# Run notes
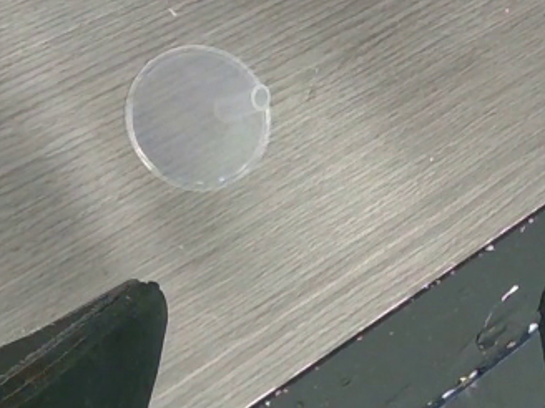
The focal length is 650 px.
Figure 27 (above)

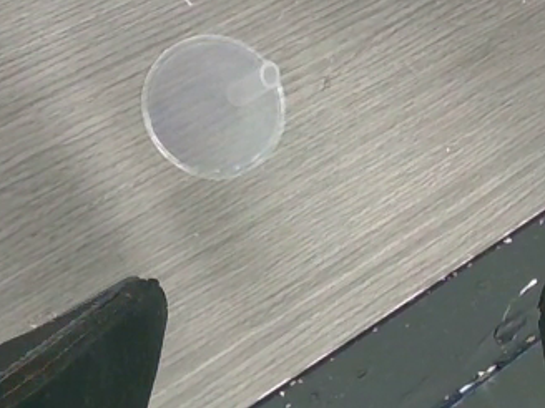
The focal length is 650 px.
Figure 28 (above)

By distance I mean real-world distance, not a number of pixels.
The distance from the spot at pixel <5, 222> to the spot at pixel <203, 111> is 9 cm.
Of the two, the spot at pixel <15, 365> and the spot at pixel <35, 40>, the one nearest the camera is the spot at pixel <15, 365>.
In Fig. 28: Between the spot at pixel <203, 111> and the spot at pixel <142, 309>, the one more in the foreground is the spot at pixel <142, 309>.
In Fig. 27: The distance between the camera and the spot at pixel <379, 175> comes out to 32 cm.
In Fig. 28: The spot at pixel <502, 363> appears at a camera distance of 34 cm.
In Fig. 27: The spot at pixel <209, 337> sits 30 cm from the camera.
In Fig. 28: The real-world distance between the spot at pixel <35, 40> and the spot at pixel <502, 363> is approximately 28 cm.
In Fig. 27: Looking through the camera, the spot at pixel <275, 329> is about 31 cm away.
